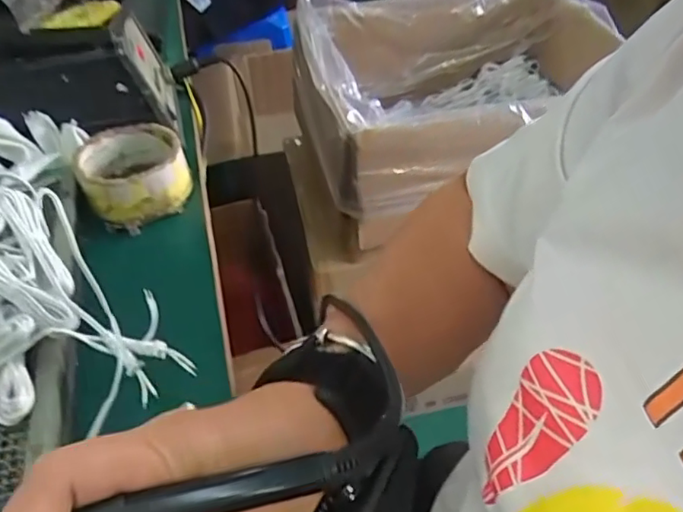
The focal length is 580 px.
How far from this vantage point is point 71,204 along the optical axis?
441 mm

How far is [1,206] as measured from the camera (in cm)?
35.3

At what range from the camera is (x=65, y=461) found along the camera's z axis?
17.9 centimetres

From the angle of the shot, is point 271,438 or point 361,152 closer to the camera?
point 271,438

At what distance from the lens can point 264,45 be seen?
158.9 centimetres

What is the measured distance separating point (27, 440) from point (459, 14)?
94.0cm

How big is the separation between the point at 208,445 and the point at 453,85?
3.261ft

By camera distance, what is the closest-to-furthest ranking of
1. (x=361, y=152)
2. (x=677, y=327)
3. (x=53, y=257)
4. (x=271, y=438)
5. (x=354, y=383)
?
(x=677, y=327) < (x=271, y=438) < (x=354, y=383) < (x=53, y=257) < (x=361, y=152)

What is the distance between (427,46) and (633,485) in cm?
95.3

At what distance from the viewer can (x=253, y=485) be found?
0.191m

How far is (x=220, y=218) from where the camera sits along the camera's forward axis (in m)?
0.884

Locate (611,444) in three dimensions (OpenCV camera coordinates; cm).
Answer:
(8.7, 6.1, 18.8)

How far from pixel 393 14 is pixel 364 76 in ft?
0.358

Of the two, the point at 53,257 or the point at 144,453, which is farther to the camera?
the point at 53,257

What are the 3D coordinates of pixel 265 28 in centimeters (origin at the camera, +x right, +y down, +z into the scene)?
(-20.6, -61.3, 157.3)

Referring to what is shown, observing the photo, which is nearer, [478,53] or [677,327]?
[677,327]

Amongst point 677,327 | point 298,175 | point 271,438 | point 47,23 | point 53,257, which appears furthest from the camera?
point 298,175

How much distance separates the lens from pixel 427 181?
2.432ft

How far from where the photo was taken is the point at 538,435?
211 millimetres

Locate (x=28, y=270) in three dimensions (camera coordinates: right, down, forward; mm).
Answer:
(-184, 9, 345)

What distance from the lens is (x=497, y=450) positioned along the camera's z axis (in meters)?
0.224

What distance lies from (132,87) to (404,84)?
674 mm

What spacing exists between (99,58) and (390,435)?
1.201 feet
